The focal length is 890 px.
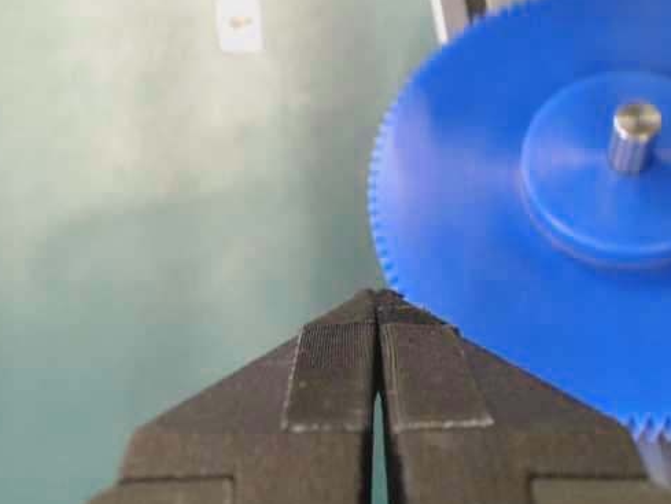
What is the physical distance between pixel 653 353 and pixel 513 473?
160 millimetres

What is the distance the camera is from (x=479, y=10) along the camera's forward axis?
1.102ft

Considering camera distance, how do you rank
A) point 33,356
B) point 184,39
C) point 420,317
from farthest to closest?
point 184,39 → point 33,356 → point 420,317

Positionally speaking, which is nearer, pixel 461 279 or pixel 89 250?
pixel 461 279

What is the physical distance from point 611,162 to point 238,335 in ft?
0.457

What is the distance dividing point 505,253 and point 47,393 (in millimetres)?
169

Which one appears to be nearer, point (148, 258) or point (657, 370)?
point (657, 370)

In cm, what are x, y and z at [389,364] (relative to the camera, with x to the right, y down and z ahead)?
(0.7, 1.5, 12.0)

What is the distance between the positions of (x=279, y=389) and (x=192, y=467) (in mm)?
21

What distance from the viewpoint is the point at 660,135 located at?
0.805ft

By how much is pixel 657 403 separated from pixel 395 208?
0.090 m

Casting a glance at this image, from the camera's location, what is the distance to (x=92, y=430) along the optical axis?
0.995 feet

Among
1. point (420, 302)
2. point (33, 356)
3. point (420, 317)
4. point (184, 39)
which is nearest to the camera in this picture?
point (420, 317)

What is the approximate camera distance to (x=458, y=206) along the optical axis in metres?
0.256

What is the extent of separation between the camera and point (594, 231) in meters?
0.236

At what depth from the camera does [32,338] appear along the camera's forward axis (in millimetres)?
324

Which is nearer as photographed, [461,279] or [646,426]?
[646,426]

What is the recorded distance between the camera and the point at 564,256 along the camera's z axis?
0.244m

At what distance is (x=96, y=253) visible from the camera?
0.337 m

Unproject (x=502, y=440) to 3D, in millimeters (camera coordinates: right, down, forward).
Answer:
(17, 19, 89)

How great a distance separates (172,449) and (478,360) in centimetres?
4.2

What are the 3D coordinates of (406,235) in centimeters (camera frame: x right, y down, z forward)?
(2.0, -0.5, 25.5)

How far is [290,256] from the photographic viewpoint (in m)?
0.322
